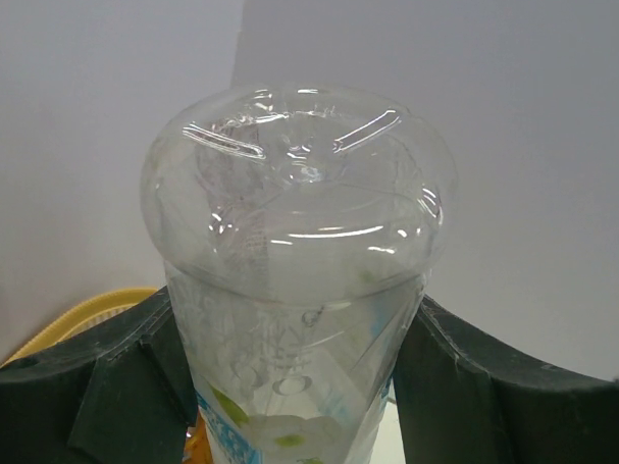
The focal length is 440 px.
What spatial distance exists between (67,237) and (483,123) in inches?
14.02

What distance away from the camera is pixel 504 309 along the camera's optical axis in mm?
506

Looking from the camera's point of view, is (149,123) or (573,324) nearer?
(149,123)

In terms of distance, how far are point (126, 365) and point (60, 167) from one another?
273 mm

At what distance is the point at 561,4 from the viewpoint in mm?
310

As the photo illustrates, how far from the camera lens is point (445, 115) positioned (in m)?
0.40

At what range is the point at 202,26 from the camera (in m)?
0.39

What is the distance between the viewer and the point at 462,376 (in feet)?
0.22

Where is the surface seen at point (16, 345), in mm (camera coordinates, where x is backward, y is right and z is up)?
(-319, -212, -82)

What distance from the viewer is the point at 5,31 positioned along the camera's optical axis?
243mm

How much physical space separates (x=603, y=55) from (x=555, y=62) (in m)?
0.03

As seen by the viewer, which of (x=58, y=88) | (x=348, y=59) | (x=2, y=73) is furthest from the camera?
(x=348, y=59)

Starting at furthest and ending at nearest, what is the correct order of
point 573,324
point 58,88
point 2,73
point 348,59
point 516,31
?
1. point 573,324
2. point 348,59
3. point 516,31
4. point 58,88
5. point 2,73

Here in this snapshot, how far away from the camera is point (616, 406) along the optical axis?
0.04 meters

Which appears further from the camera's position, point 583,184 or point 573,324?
point 573,324

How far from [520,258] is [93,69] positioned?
0.42 meters

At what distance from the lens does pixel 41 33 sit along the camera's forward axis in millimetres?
262

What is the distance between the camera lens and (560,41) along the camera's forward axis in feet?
1.07

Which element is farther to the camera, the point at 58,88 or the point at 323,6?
the point at 323,6

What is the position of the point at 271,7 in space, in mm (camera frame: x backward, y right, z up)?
(-410, -35, 209)

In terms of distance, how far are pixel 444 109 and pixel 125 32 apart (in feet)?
0.88

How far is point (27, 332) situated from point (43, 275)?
0.04 m

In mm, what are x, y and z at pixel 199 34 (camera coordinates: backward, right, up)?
(-394, -98, 177)
